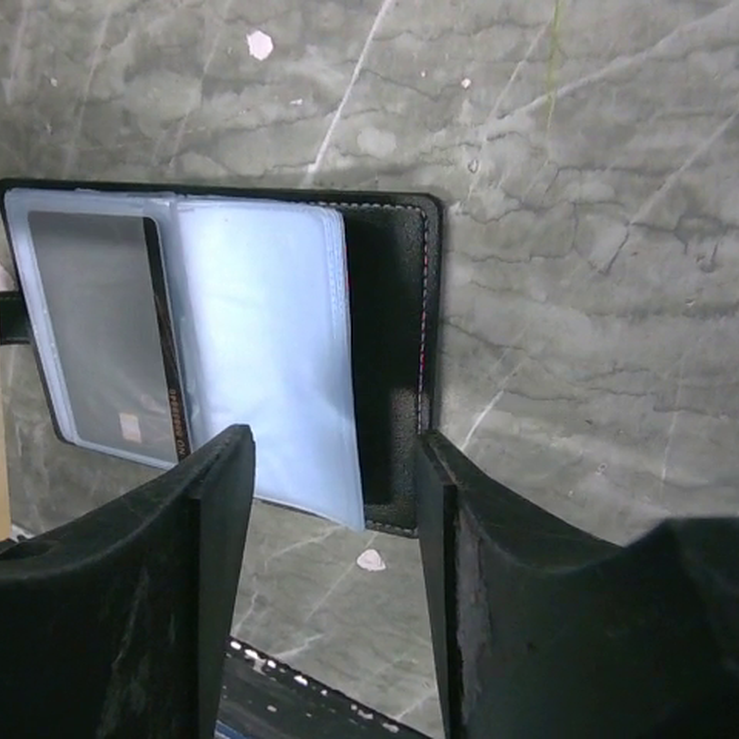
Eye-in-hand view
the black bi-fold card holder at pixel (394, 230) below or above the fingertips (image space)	above
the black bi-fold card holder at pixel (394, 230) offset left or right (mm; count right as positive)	13
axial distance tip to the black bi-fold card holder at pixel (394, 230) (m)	0.04
